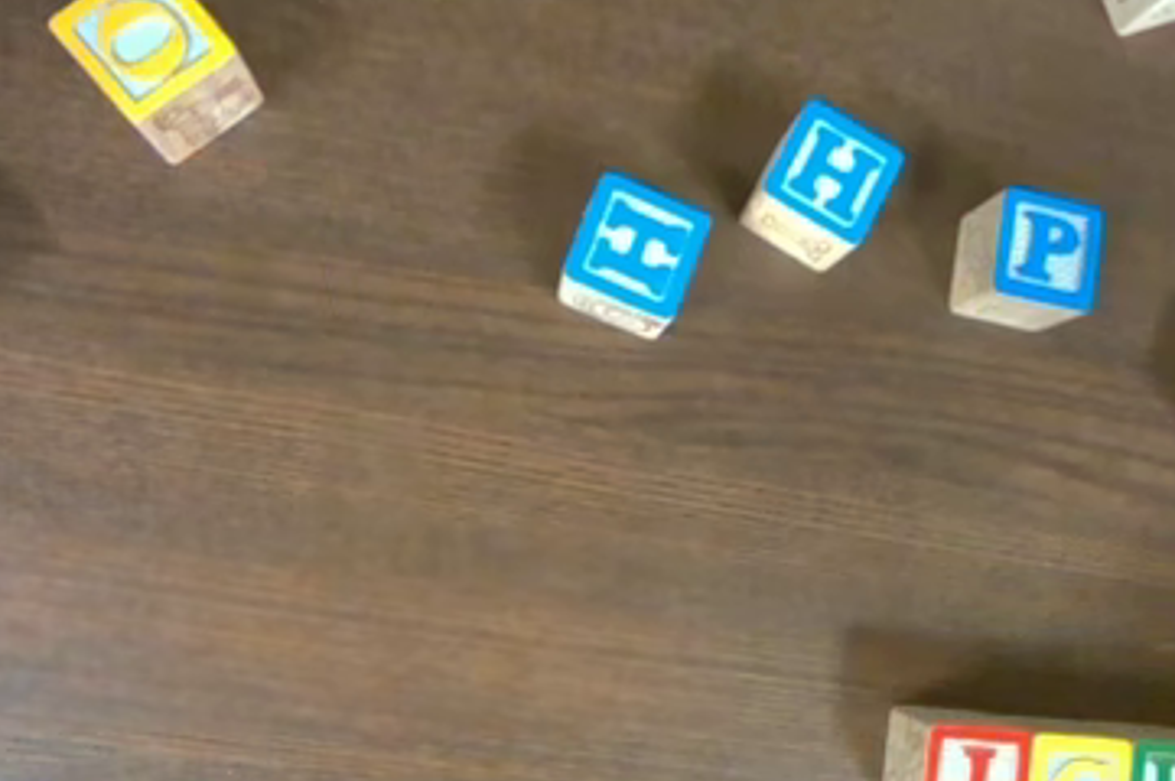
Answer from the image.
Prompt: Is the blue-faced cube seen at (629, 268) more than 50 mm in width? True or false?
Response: False.

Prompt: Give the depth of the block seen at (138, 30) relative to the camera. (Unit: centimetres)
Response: Depth: 24.5 cm.

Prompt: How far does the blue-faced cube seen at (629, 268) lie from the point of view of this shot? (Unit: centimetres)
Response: 26.8 cm from the camera.

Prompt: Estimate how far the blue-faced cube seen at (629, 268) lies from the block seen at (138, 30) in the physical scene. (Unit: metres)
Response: I get 0.126 m.

